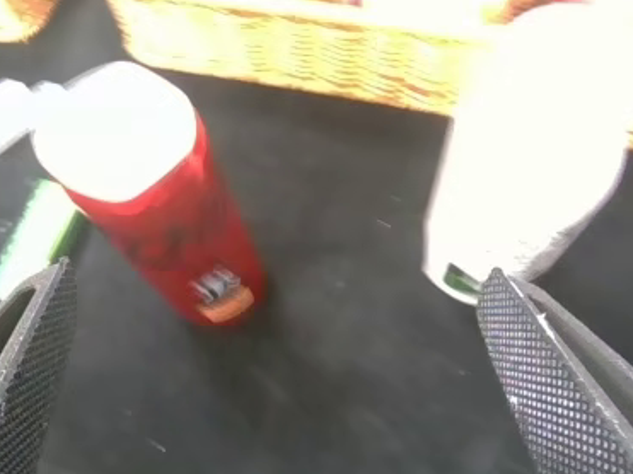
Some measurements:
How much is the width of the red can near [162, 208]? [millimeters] Approx. 48 mm
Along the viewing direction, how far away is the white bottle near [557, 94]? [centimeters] Approx. 18.5 cm
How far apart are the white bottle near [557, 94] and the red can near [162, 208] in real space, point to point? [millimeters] Approx. 139 mm
